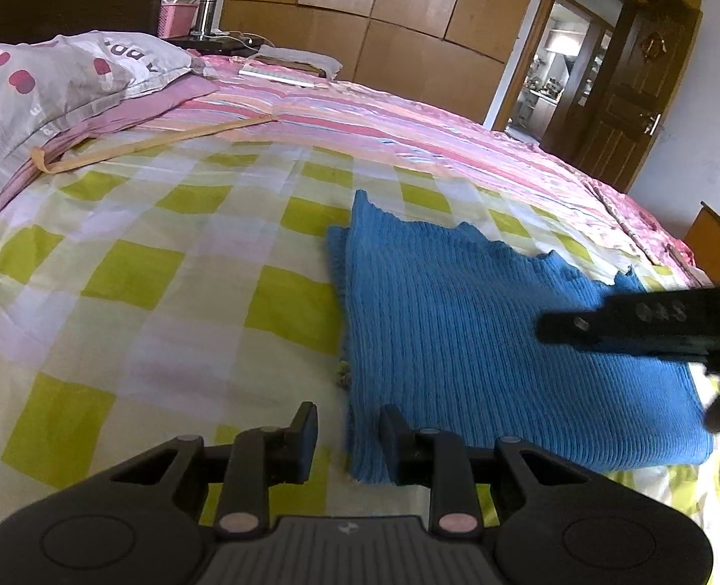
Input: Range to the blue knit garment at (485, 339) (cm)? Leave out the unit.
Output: 20.9
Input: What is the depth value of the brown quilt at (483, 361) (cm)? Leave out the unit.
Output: not in the image
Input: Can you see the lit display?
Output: no
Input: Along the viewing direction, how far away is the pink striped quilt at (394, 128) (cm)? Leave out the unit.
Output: 69.1
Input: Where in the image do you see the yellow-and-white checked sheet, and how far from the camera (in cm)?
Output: (154, 298), 19.6 cm
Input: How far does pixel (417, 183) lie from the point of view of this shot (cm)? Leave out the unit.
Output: 45.0
